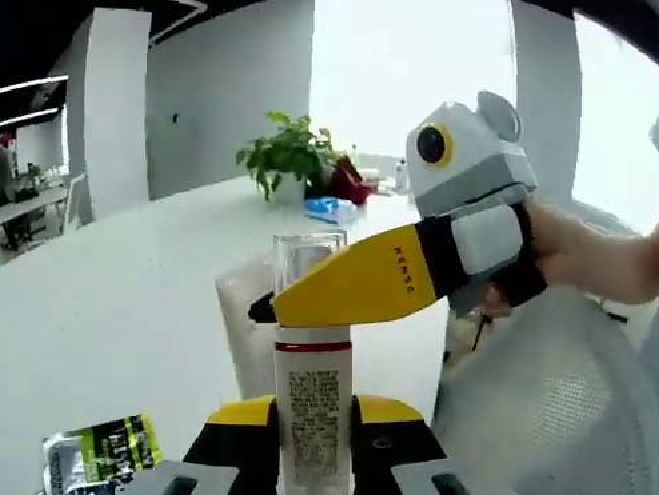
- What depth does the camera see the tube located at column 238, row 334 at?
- 7.3 in
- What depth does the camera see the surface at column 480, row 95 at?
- 5.6 in
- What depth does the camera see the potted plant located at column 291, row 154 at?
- 36.9 in
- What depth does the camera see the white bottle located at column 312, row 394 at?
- 3.5 in
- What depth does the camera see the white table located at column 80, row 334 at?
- 12.2 in
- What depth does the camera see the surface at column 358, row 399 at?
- 3.8 in
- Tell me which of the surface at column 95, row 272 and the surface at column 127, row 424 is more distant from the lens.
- the surface at column 95, row 272
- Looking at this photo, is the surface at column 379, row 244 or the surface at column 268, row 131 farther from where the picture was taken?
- the surface at column 268, row 131
